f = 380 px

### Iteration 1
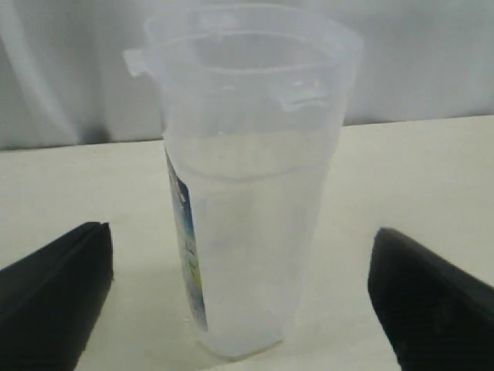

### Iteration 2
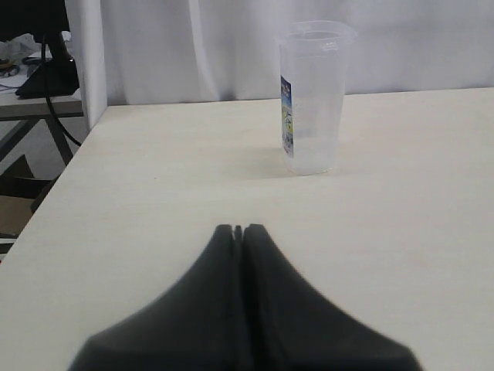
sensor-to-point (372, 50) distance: 0.639 m
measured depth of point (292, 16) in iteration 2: 0.605 m
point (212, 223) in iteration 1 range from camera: 0.155 m
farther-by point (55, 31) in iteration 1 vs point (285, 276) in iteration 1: 0.129 m
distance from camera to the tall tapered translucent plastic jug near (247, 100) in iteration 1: 0.117 m
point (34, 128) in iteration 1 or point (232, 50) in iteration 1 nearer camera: Point (232, 50) in iteration 1
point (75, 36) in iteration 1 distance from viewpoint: 0.325 m
